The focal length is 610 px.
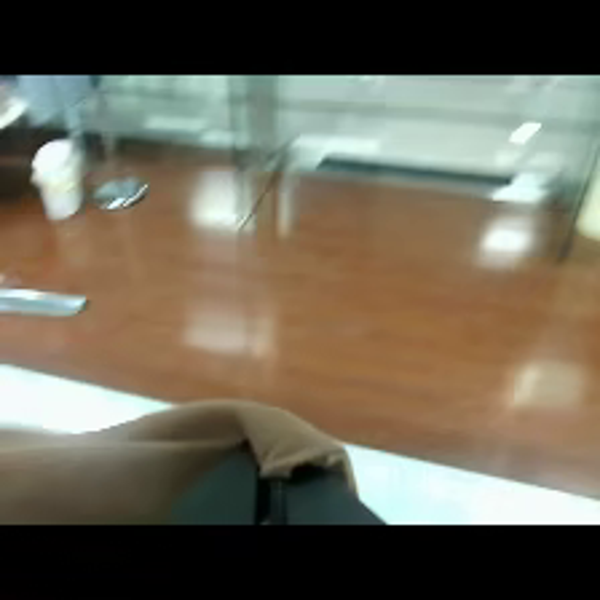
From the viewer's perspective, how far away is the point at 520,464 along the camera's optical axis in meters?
0.931

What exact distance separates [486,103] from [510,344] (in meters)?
0.908

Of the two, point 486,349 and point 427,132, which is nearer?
point 486,349

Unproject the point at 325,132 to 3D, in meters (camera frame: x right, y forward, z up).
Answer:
(0.200, 1.888, 0.618)

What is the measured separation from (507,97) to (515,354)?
0.940 meters

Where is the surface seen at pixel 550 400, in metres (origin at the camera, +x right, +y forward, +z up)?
(0.486, 1.031, -0.113)

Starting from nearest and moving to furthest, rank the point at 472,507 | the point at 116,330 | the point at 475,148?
the point at 472,507
the point at 116,330
the point at 475,148

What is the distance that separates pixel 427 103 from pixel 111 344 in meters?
1.188

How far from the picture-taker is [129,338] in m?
1.202

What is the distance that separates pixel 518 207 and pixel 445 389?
70.9 centimetres

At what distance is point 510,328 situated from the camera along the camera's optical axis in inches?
46.55

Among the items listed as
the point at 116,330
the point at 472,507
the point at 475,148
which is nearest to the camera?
the point at 472,507

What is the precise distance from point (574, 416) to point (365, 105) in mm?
1174

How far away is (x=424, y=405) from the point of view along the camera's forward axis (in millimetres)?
1034

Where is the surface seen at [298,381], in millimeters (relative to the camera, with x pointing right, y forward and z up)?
(68, 1091, -86)

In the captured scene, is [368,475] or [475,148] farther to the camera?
[475,148]

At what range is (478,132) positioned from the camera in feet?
5.826

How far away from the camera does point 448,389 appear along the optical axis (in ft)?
3.485

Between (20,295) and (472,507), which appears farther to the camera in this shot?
(20,295)

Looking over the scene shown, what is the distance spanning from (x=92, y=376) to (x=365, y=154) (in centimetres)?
117.5

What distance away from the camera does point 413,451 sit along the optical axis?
0.961 metres

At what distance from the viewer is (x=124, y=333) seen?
1.214 metres

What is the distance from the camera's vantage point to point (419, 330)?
1.191 meters
